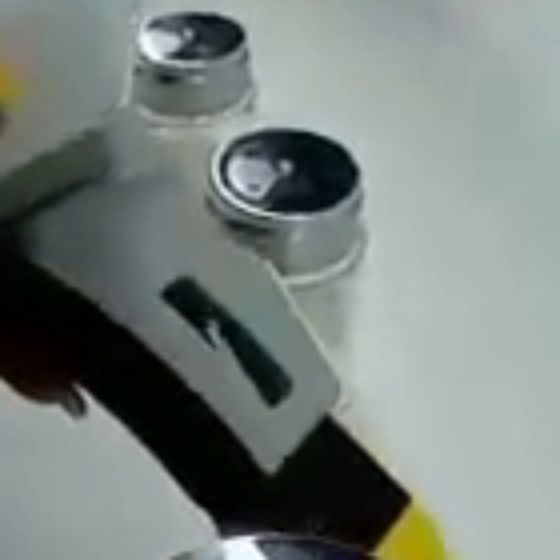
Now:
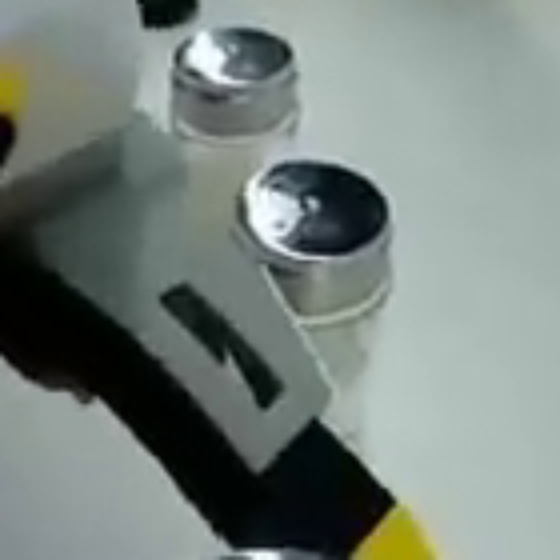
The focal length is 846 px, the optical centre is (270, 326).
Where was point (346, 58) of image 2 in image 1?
[291, 41]
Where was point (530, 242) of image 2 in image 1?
[489, 205]
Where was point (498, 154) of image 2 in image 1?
[447, 124]
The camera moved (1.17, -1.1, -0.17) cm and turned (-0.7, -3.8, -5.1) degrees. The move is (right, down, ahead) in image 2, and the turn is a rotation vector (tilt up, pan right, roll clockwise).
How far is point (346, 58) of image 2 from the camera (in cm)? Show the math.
Match in image 1: (291, 41)
Lens distortion: too large to triangulate
Depth by eye ≈ 46.5 cm
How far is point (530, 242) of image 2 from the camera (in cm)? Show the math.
Match in image 1: (489, 205)
Lens distortion: too large to triangulate
Depth by eye ≈ 35.7 cm
